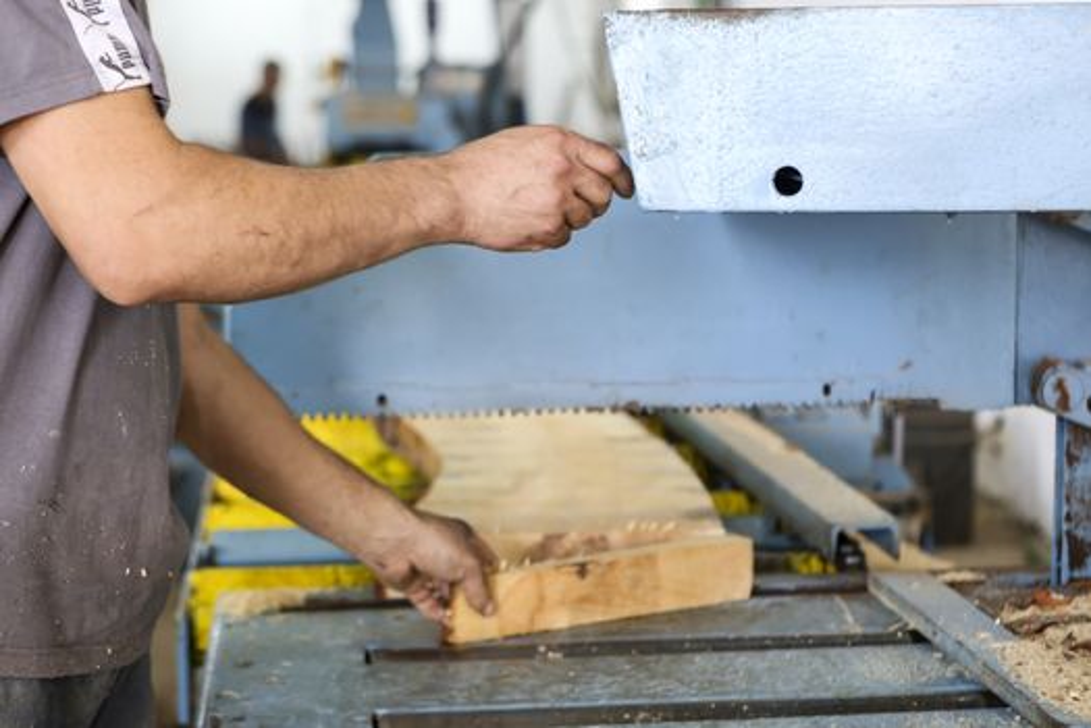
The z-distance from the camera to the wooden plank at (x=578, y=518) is 208 cm.
